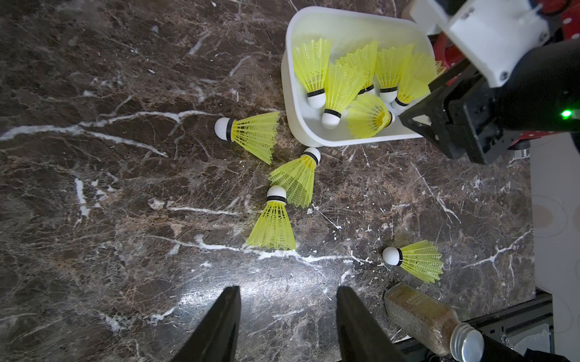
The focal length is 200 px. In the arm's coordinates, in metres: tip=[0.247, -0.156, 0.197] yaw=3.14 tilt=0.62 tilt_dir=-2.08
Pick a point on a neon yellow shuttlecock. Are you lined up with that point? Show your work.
Neon yellow shuttlecock: pixel (311, 55)
Spot straight below the gripper: (242, 230)
Gap right in the picture ≈ 0.081 m
Gap up in the picture ≈ 0.213 m
Picture right, in the arm's axes = (cos(yaw), sin(yaw)) = (cos(3.14), sin(3.14)) = (-1.000, 0.002)
Picture up, in the arm's axes = (-sin(yaw), cos(yaw)) = (-0.002, -1.000)
Move = gap right × picture right + gap up × picture up = 0.081 × (-1.000, 0.002) + 0.213 × (-0.002, -1.000) = (-0.081, -0.213) m
Target = tip + move = (0.247, -0.156) + (-0.081, -0.213) = (0.166, -0.369) m
Length of the move = √((-0.081)² + (-0.213)²) = 0.228 m
Lined up (within 0.02 m)? 0.228 ≥ 0.02, so no
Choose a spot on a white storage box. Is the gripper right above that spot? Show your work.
White storage box: pixel (349, 28)
Spot straight below the gripper: (242, 230)
Gap right in the picture ≈ 0.133 m
Gap up in the picture ≈ 0.254 m
Picture right, in the arm's axes = (cos(yaw), sin(yaw)) = (cos(3.14), sin(3.14)) = (-1.000, 0.002)
Picture up, in the arm's axes = (-sin(yaw), cos(yaw)) = (-0.002, -1.000)
Move = gap right × picture right + gap up × picture up = 0.133 × (-1.000, 0.002) + 0.254 × (-0.002, -1.000) = (-0.134, -0.254) m
Target = tip + move = (0.247, -0.156) + (-0.134, -0.254) = (0.113, -0.410) m
Length of the move = √((-0.134)² + (-0.254)²) = 0.287 m
Lined up (within 0.02 m)? 0.287 ≥ 0.02, so no
